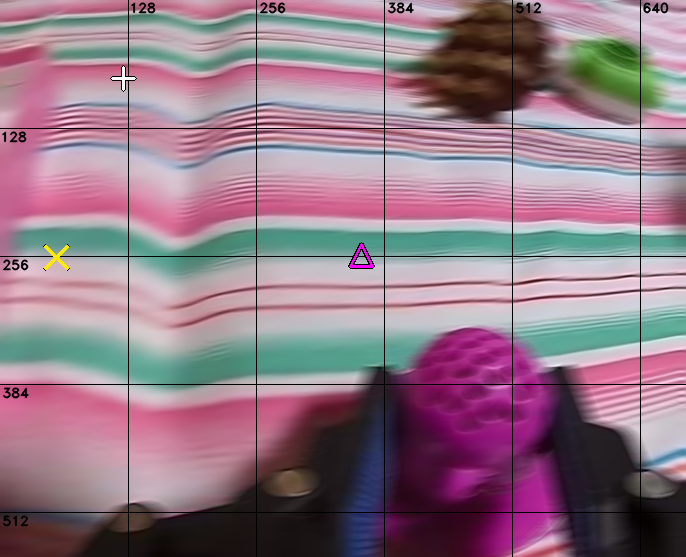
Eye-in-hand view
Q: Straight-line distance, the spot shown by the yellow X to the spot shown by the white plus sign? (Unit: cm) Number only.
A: 11.9
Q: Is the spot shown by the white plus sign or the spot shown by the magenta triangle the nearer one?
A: spot shown by the magenta triangle
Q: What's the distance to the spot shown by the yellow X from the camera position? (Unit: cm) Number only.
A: 17.2
